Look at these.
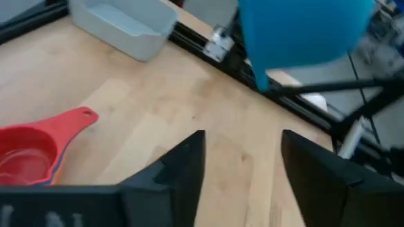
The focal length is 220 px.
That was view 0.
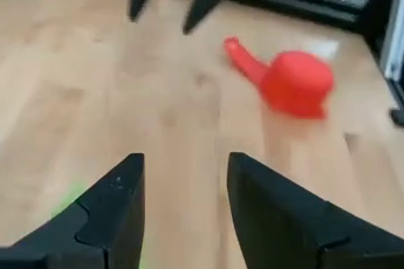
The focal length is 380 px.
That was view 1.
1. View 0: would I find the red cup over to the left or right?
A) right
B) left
B
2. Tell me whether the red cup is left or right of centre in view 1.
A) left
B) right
B
